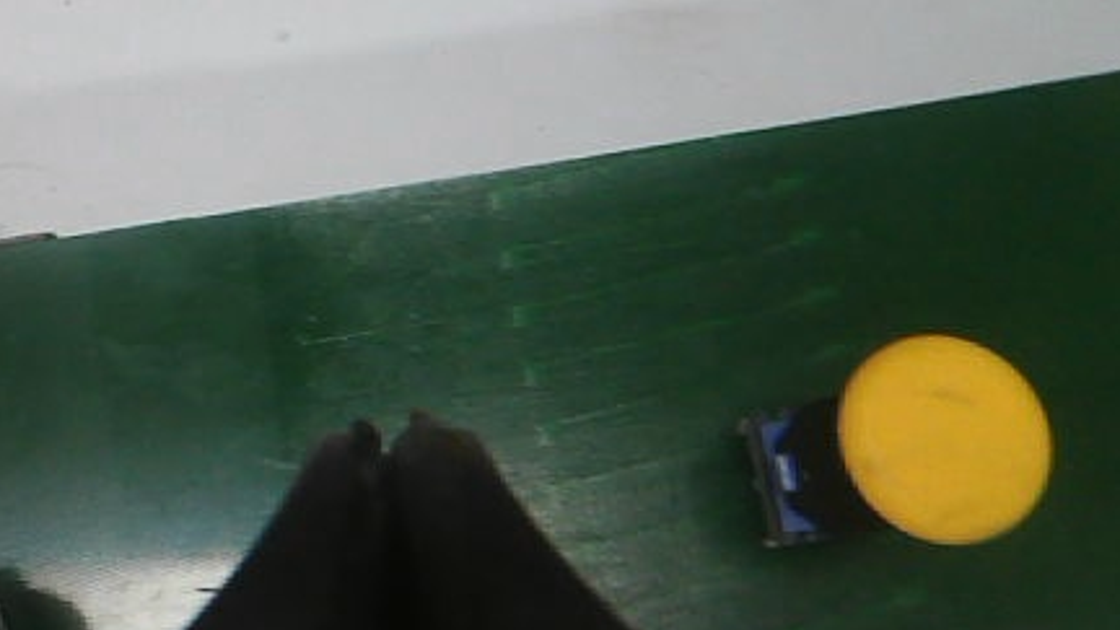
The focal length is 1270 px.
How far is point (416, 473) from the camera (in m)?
0.106
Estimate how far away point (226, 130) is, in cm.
39.1
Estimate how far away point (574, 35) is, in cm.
40.5
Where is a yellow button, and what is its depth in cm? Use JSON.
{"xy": [945, 431], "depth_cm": 24.2}
